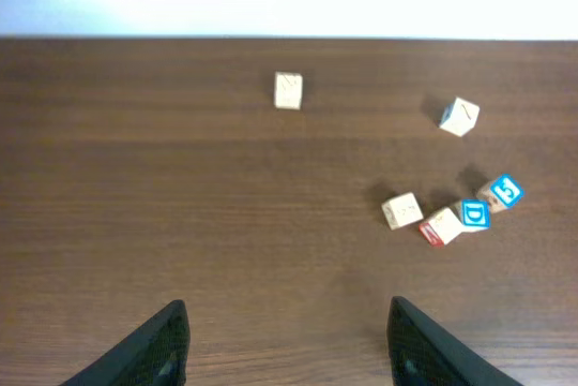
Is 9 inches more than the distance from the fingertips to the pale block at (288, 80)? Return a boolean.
false
